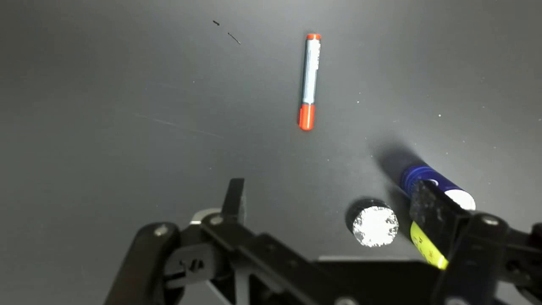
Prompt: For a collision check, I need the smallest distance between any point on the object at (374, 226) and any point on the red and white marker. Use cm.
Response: 15.2

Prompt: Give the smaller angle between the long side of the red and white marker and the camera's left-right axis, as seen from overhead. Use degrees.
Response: 86

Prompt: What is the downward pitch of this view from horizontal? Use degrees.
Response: 73

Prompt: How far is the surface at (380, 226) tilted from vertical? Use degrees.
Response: 87

